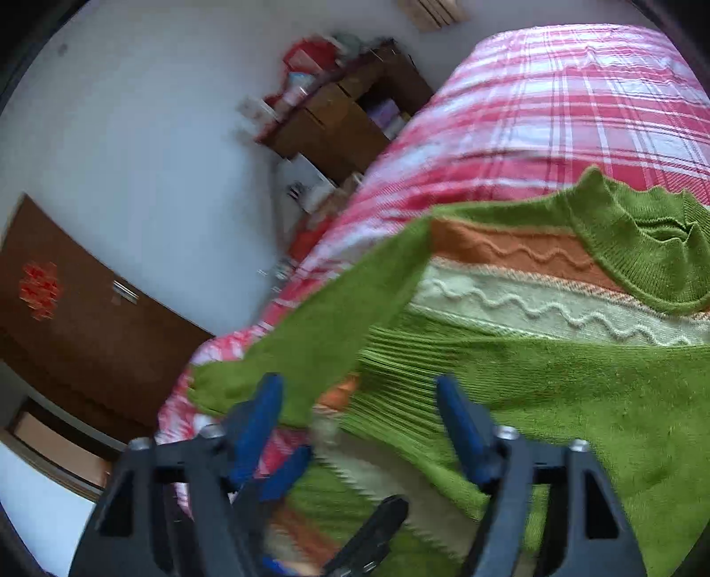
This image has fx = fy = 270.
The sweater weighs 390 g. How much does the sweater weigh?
The sweater weighs 390 g.
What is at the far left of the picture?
A brown door with a red decoration
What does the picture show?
A green knit sweater with orange and cream bands lies on a red and white plaid bed, with black and blue gripper fingers in front and a door and wooden furniture in the background.
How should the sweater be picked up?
Pinch a fold of the fabric gently and lift slowly so the knit doesn't snag or stretch.
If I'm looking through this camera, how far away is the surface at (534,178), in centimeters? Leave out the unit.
17.7
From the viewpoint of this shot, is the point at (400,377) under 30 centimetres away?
Yes
